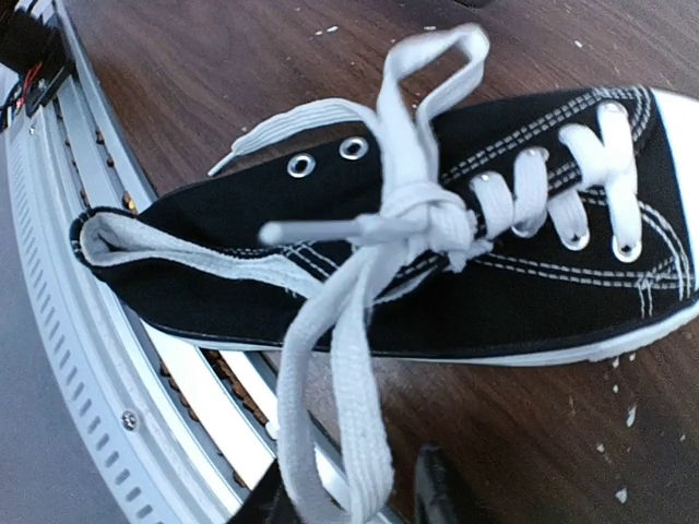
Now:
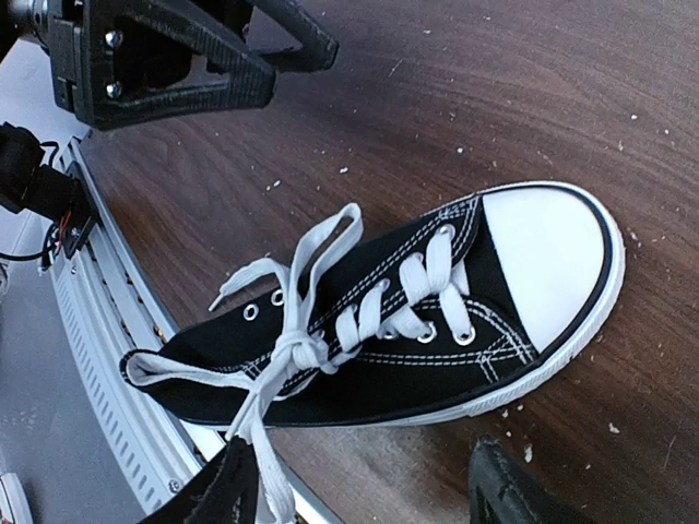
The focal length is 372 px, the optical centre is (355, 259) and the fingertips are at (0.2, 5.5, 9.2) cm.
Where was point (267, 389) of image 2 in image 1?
[377, 273]
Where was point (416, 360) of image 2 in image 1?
[556, 272]
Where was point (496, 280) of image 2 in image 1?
[669, 186]
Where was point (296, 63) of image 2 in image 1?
out of view
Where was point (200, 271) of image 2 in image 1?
[203, 124]
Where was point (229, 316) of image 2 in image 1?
[261, 171]
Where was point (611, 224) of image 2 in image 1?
out of view
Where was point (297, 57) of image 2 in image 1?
out of view
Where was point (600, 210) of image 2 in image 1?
out of view
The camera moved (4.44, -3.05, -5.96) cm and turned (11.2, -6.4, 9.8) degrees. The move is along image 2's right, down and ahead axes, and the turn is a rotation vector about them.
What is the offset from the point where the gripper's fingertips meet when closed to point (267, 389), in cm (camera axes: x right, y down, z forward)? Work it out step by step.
Same point in image 1: (377, 273)
Lens distortion: small
Corrected for the turn = (377, 273) rotated by (-11.2, 6.4, -9.8) degrees = (429, 340)
Disparity in x = 429 - 267 = 162 px
Pixels from centre = 429 - 355 = 74 px
Depth = (focal length * move right - pixels from centre * move ahead) / disparity = (372 * 4.44 - 74 * (-5.96)) / 162 = (1651.68 - (-441.04)) / 162 = 2092.72 / 162 = 12.9 cm
Right of the camera: about -3.3 cm
Down from the camera: about 4.8 cm
Offset = (right, down, depth) - fingertips = (-3.3, 4.8, 12.9) - (0.2, 5.5, 9.2) = (-3.5, -0.7, 3.7) cm
Between the fingers? no
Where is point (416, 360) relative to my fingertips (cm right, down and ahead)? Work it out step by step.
Same point in image 1: (556, 272)
Lens distortion: significant, but it mostly cancels in the depth
Corrected for the turn = (556, 272) rotated by (-11.2, 6.4, -9.8) degrees = (623, 308)
Disparity in x = 623 - 416 = 207 px
Pixels from centre = 623 - 355 = 268 px
Depth = (focal length * move right - pixels from centre * move ahead) / disparity = (372 * 4.44 - 268 * (-5.96)) / 207 = (1651.68 - (-1597.28)) / 207 = 3248.96 / 207 = 15.7 cm
Right of the camera: about 2.7 cm
Down from the camera: about 4.4 cm
Offset = (right, down, depth) - fingertips = (2.7, 4.4, 15.7) - (0.2, 5.5, 9.2) = (2.5, -1.1, 6.5) cm
Between the fingers? no
